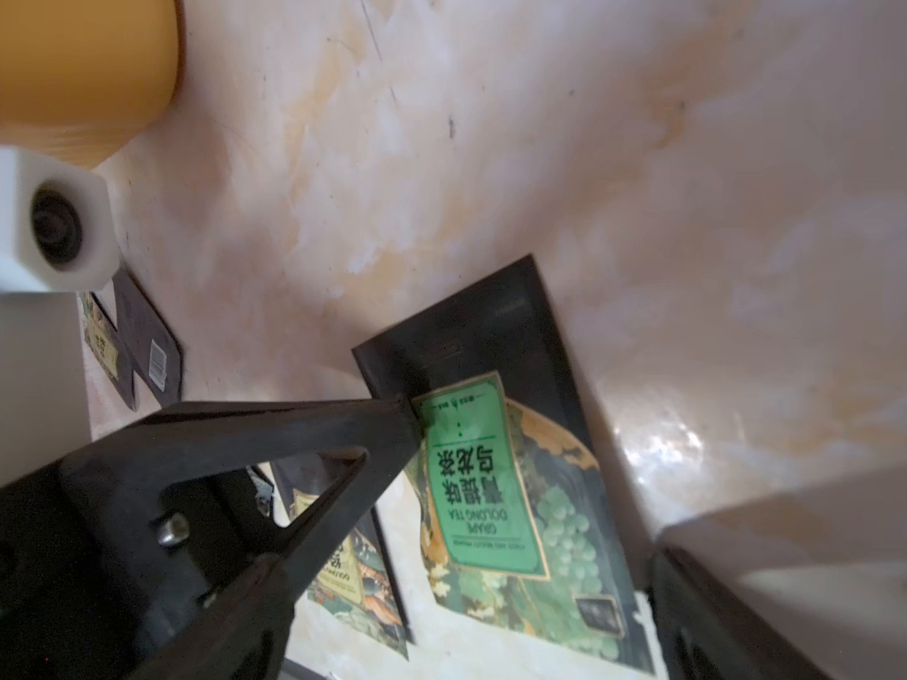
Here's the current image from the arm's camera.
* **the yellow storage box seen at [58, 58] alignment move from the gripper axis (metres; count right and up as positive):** -0.125, 0.105
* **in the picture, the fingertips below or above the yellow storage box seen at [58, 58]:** below
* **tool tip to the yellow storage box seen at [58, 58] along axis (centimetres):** 8.7
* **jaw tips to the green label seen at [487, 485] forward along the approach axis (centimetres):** 3.2
